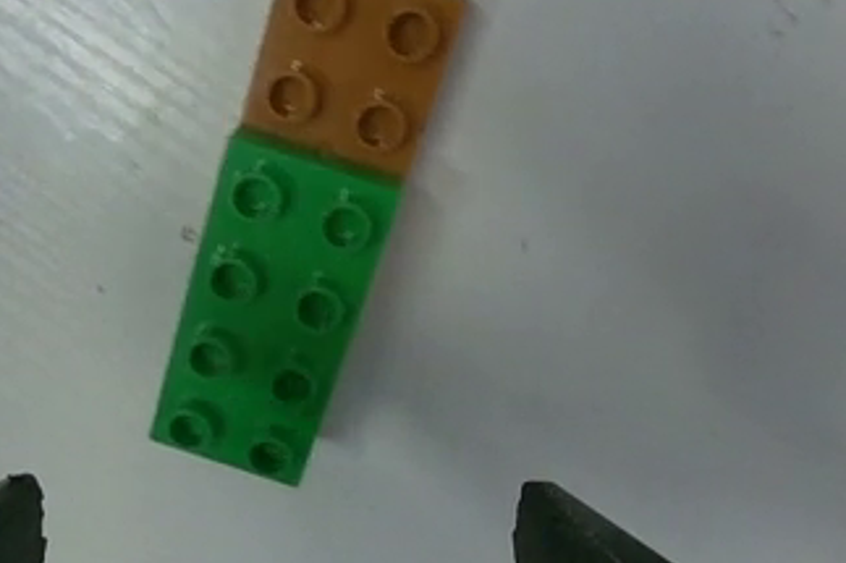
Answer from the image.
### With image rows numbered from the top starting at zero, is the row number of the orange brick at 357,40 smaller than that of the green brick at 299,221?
yes

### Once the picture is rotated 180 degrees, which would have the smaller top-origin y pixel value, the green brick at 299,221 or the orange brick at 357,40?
the green brick

